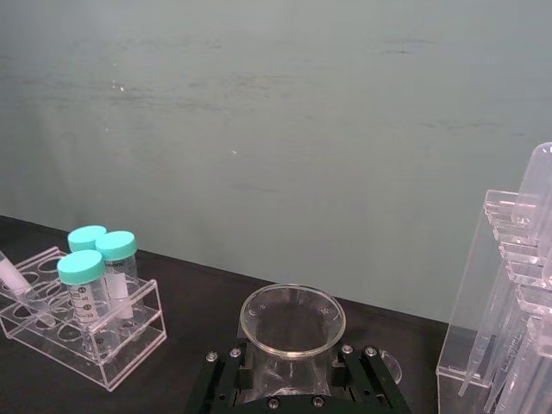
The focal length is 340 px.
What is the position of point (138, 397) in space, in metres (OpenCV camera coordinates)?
(-0.122, 0.169, 0.301)

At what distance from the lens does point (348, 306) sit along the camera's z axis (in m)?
0.397

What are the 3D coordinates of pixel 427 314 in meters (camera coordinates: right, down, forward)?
(0.371, 0.259, 0.819)

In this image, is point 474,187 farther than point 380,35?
Yes

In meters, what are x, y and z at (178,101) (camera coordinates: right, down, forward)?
(-0.230, -0.256, 0.812)

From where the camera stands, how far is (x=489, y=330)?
9.93 inches

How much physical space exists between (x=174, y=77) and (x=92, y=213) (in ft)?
1.892

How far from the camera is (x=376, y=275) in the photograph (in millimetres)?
823

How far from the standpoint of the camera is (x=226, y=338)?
36.7 centimetres

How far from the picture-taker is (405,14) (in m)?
0.571

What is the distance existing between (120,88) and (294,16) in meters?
0.489

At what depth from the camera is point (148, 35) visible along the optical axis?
77.4 cm

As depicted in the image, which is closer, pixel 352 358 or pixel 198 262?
pixel 352 358

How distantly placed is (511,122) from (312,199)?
15.88 inches

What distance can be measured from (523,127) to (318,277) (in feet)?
1.784

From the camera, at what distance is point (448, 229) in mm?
702

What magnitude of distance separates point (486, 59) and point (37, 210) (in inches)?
55.22

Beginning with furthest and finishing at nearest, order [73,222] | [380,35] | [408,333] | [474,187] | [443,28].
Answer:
[73,222]
[474,187]
[380,35]
[443,28]
[408,333]

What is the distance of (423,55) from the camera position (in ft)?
1.919

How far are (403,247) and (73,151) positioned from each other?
0.963 meters

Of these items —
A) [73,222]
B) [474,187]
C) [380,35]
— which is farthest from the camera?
[73,222]

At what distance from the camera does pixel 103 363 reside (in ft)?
0.962

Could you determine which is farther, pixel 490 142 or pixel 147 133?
pixel 147 133
